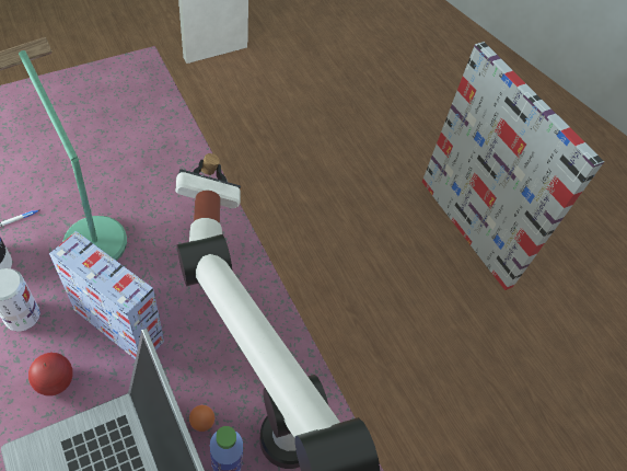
If I drew a straight line from the box at (x=107, y=294) to the bottle at (x=227, y=452), how long would it be? Answer in a sentence.
Answer: The Euclidean distance from the box at (x=107, y=294) to the bottle at (x=227, y=452) measures 302 millimeters.
Distance of the box at (x=107, y=294) from the lens? Answer in a sentence.
Answer: Judging by eye, the box at (x=107, y=294) is 935 millimeters from the camera.
The bottle at (x=227, y=452) — depth? Answer in a sentence.
Answer: The scene depth at the bottle at (x=227, y=452) is 895 millimeters.
So how far away from us is the ball at (x=201, y=417) in this picture? Answer in a sentence.
Answer: The ball at (x=201, y=417) is at a depth of 993 millimeters.
Is the spot at pixel (x=54, y=394) out past 2000 millimeters from the camera? True or false?
Answer: false
What depth does the camera see the spot at pixel (x=85, y=306) at? Answer in a sentence.
Answer: From the lens, the spot at pixel (x=85, y=306) is about 1046 millimeters away.
